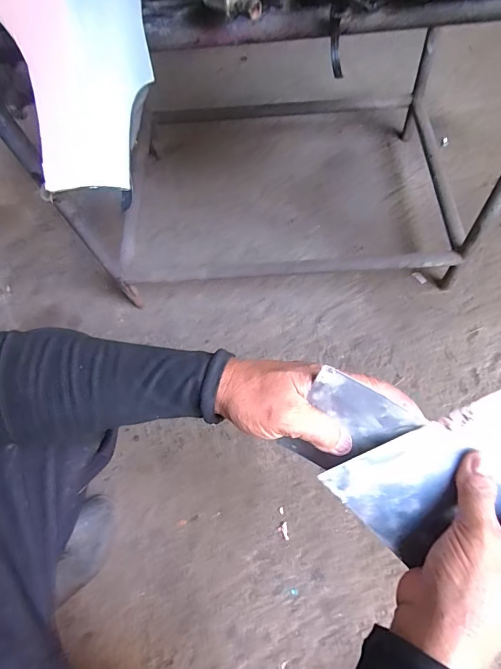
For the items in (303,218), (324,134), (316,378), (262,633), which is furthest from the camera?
(324,134)

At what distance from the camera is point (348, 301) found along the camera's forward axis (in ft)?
2.495

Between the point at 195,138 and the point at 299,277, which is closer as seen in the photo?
the point at 299,277

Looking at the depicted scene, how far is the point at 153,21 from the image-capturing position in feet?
1.275

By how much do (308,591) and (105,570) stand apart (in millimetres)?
306

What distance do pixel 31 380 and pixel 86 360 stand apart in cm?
4.0

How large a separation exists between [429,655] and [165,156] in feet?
3.524

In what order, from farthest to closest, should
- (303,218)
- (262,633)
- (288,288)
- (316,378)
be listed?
(303,218)
(288,288)
(262,633)
(316,378)

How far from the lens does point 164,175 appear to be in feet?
3.346

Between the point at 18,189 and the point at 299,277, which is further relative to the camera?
the point at 18,189

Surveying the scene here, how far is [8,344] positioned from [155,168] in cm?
84.1

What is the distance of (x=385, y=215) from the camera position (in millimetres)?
854

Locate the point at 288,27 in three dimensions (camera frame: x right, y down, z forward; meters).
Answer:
(0.038, -0.301, 0.383)

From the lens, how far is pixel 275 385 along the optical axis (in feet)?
0.899

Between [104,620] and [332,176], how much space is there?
37.96 inches

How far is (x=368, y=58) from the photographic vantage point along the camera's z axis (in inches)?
41.73

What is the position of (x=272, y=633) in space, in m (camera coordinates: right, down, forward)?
(0.031, 0.415, 0.539)

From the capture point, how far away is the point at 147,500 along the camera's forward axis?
2.090ft

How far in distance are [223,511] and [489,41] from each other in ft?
4.790

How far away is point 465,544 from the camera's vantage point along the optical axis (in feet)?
0.749

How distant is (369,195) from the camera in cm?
89.3

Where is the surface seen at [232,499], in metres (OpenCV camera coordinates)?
(-0.026, 0.263, 0.622)

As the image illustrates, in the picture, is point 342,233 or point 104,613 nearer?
point 104,613
